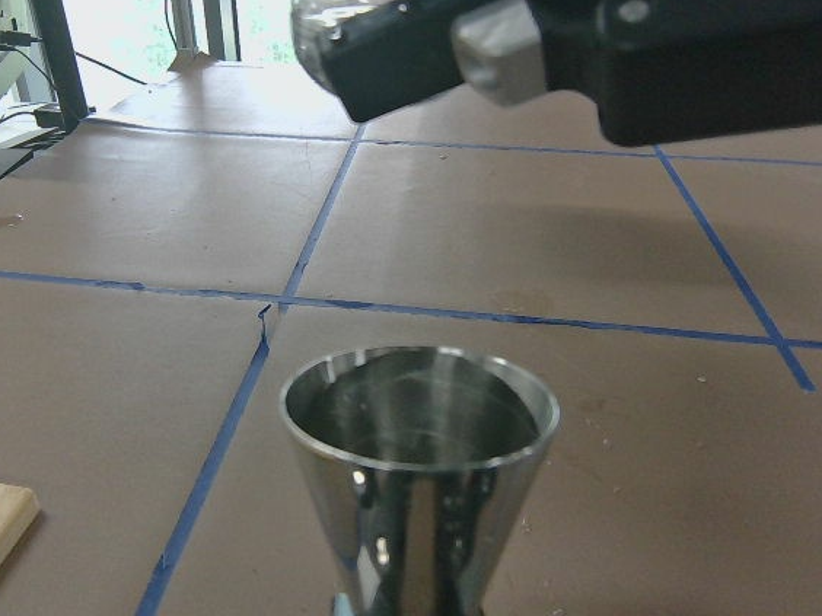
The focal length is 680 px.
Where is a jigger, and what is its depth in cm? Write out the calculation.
Location: (436, 481)
Endpoints: (306, 481), (531, 481)
Size in the image = 531 − 306 = 225 px
Real size ≈ 5.8 cm
Depth = focal length × real size / size in the image = 680 × 5.8 / 225 = 17.5 cm
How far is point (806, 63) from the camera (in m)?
0.104
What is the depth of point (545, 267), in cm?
63.2
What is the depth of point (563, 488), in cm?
40.7
